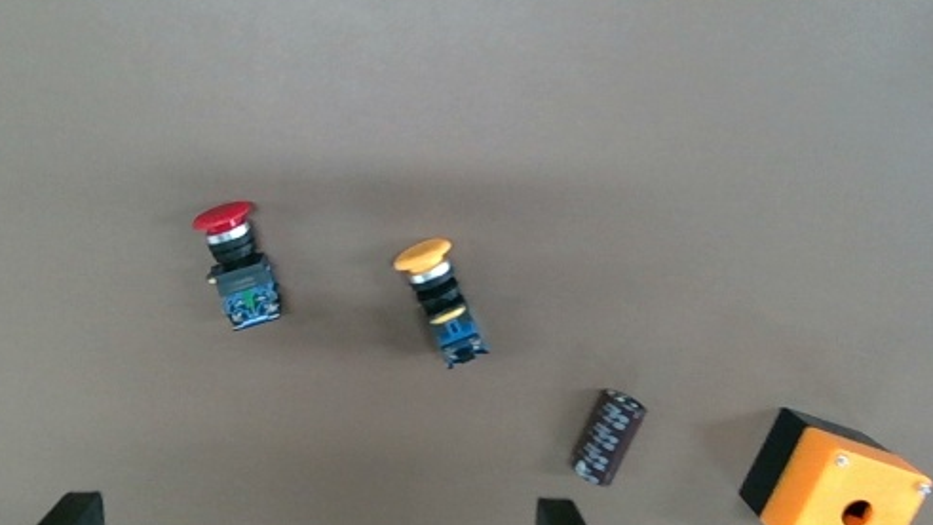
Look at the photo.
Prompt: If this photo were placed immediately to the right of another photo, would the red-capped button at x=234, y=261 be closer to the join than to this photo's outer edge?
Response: yes

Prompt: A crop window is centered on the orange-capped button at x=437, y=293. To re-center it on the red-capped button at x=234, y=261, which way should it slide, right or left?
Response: left

